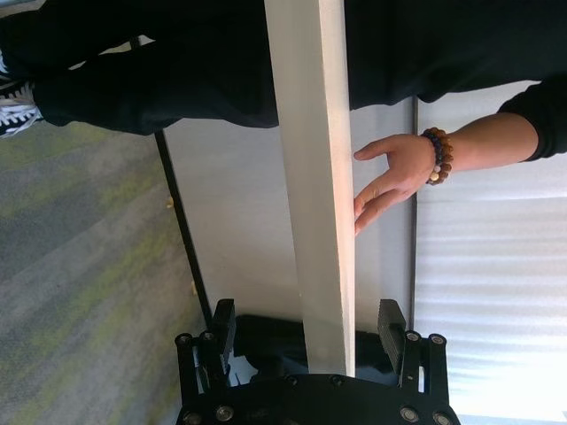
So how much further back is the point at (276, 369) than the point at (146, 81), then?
85.5 cm.
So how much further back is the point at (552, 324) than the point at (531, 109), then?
92.0 cm.
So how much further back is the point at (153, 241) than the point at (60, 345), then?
38.2 cm.
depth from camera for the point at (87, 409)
94.7 cm.
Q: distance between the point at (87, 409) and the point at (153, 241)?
53.8 cm.
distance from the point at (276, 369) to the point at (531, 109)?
130.4 cm.
